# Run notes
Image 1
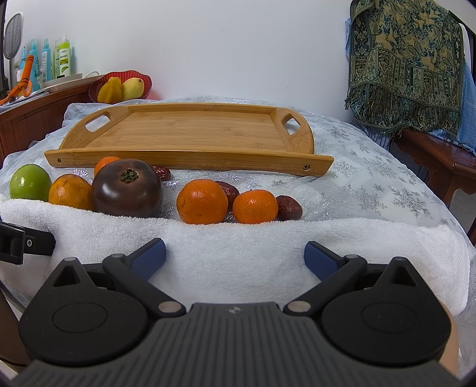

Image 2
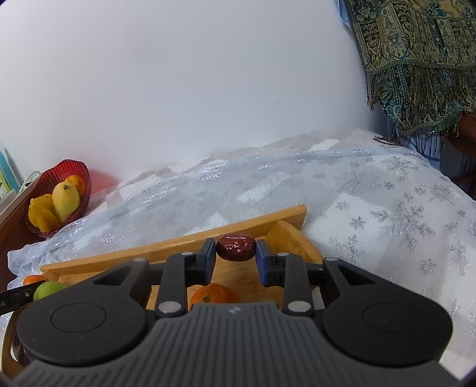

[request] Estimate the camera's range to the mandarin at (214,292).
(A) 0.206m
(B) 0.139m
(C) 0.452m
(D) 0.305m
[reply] B
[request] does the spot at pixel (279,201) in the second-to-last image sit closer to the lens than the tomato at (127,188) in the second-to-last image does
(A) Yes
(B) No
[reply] B
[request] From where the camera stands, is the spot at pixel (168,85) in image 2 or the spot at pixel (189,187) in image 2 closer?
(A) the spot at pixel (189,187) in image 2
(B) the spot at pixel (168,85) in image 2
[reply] A
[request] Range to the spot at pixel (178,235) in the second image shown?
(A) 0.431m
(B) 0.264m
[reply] B
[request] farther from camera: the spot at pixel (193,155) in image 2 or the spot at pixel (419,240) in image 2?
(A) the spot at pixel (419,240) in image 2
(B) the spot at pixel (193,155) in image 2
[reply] B
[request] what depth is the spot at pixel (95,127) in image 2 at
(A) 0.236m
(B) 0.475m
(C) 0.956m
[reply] B
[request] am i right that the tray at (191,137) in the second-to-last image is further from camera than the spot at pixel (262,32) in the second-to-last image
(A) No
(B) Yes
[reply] A
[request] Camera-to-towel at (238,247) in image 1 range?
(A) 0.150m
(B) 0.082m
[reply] A
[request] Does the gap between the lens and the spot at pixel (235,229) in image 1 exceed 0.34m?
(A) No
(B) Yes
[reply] A
